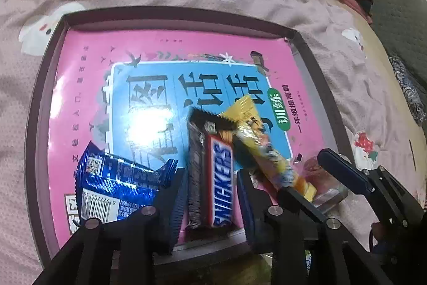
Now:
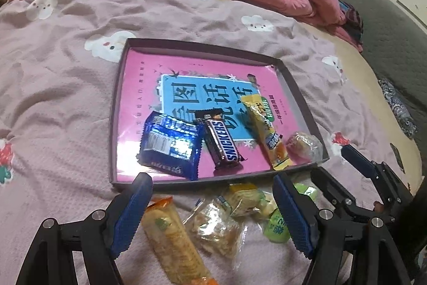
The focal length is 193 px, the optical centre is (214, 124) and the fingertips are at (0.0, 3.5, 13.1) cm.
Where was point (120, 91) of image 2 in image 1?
[48, 105]
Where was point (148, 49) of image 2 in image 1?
[96, 25]
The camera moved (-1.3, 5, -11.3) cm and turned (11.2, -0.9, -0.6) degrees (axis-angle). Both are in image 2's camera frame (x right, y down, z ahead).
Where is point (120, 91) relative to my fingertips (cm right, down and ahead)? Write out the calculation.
In image 1: (48, 105)
Lens distortion: too large to triangulate
Depth ≈ 23.3 cm
Right of the camera ≈ -12.5 cm
Down from the camera ≈ -4.4 cm
From the fingertips = (right, down, depth) − fingertips = (-12.5, -4.4, 23.3) − (0.0, 3.5, 13.1) = (-12.5, -7.9, 10.2) cm
Would the fingertips close on that exact spot? no
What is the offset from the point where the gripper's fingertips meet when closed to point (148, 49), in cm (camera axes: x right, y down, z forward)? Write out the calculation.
In image 1: (96, 25)
Lens distortion: too large to triangulate
Depth ≈ 28.7 cm
Right of the camera ≈ -10.9 cm
Down from the camera ≈ -12.4 cm
From the fingertips = (right, down, depth) − fingertips = (-10.9, -12.4, 28.7) − (0.0, 3.5, 13.1) = (-10.9, -15.9, 15.6) cm
Would the fingertips close on that exact spot? no
